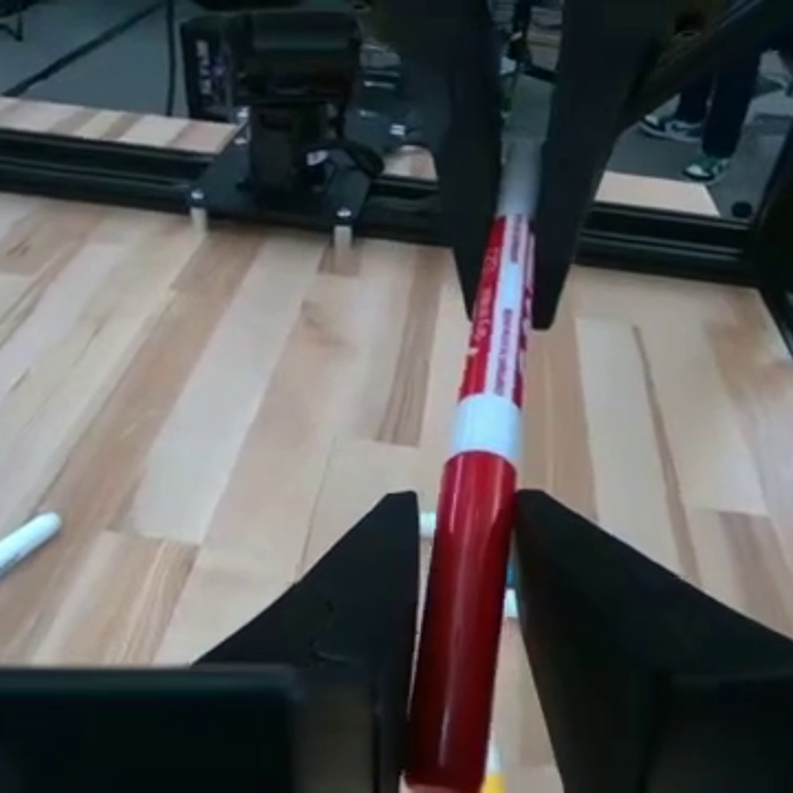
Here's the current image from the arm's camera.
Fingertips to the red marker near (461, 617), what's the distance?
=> 2.0 centimetres
